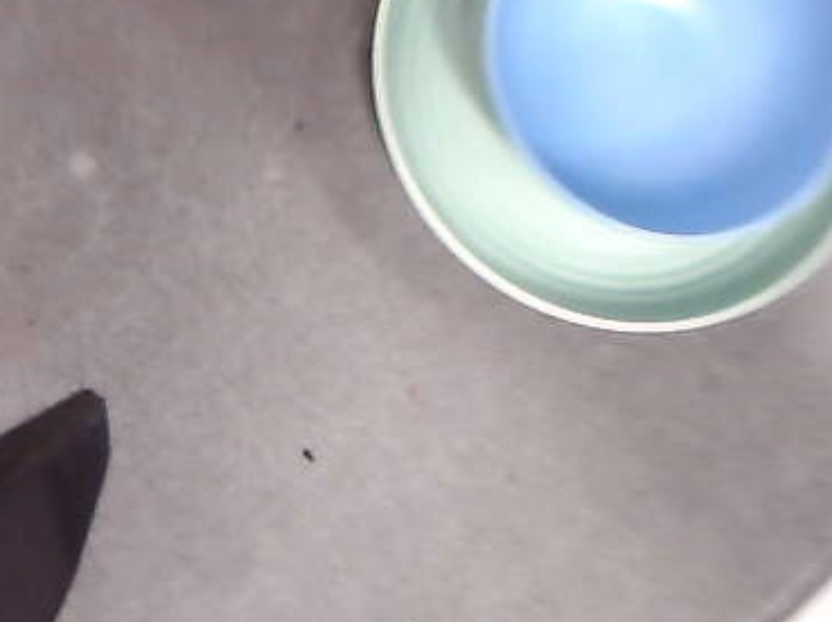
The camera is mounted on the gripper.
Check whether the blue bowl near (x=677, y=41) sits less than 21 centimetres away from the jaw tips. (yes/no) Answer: No.
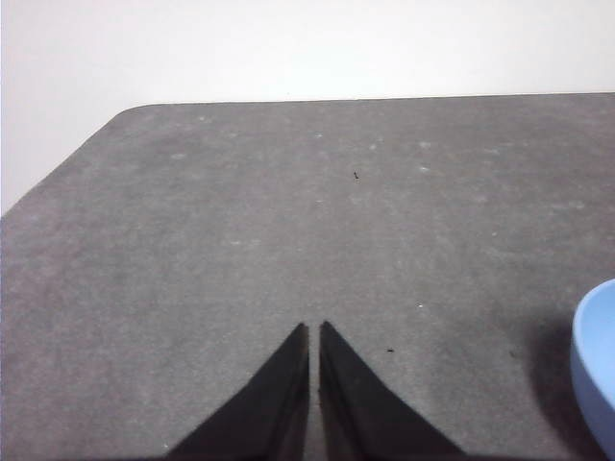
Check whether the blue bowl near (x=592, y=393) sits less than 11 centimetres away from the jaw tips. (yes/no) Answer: No.
